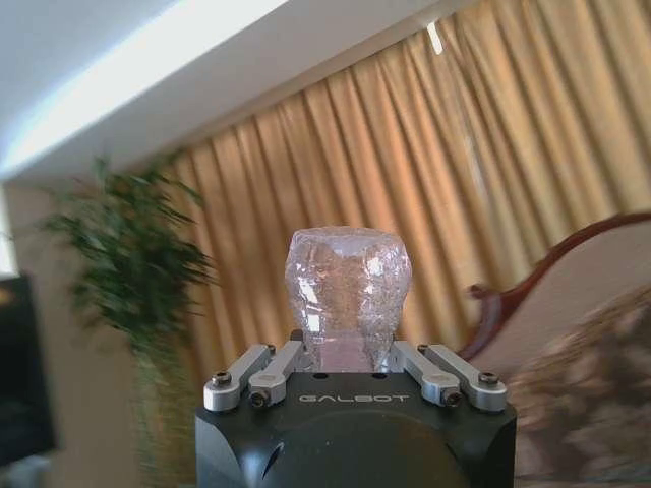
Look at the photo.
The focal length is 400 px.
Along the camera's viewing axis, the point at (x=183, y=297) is 209.5cm out.
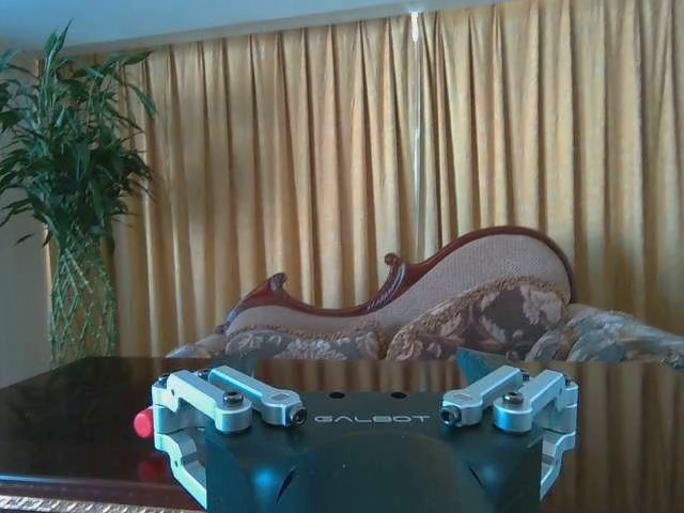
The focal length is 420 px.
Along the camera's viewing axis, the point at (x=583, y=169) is 236.0cm out.
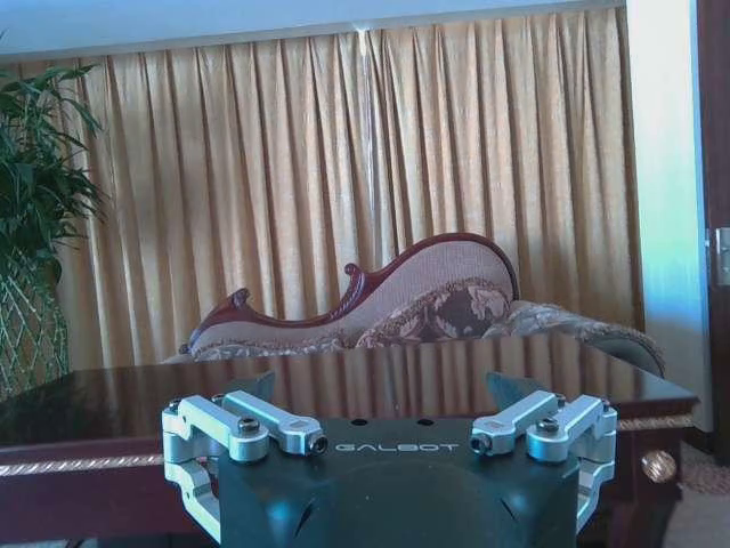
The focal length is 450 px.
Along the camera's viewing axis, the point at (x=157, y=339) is 282.7cm out.
